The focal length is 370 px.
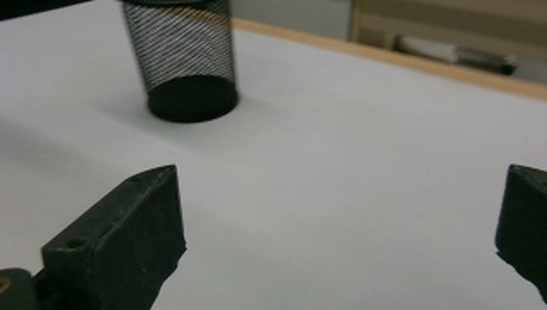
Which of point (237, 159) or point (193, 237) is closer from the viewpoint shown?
point (193, 237)

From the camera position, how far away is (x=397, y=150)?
11.02 inches

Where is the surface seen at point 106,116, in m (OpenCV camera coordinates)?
(-0.140, -0.032, 0.327)

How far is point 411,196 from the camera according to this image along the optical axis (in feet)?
0.78

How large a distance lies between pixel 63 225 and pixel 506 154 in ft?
1.01

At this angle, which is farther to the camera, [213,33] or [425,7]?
[425,7]

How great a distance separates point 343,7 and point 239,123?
4.253 feet

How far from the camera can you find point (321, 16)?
1513mm

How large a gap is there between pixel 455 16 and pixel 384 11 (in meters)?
0.27

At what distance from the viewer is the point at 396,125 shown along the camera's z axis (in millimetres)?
310

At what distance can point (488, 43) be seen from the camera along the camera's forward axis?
1256 mm

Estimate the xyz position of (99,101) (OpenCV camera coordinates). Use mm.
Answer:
(-156, -49, 349)

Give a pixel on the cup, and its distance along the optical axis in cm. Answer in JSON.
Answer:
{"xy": [183, 48], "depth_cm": 28.3}

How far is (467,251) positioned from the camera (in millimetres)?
200

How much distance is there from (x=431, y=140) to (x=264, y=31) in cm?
35.2

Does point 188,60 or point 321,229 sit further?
point 188,60

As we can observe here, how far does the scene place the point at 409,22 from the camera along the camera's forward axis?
1.38m

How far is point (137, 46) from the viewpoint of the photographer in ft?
0.95
